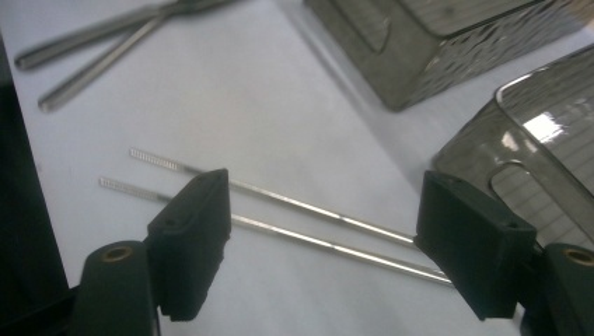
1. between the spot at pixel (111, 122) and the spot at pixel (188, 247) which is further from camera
the spot at pixel (111, 122)
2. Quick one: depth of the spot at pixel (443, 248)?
around 3.4 in
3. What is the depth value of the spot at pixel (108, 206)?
around 7.6 in
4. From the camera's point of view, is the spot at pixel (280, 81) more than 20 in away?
no
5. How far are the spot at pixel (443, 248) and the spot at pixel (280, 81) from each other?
around 7.6 in
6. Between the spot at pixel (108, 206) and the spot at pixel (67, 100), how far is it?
around 3.7 in
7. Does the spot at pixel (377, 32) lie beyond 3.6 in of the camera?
yes
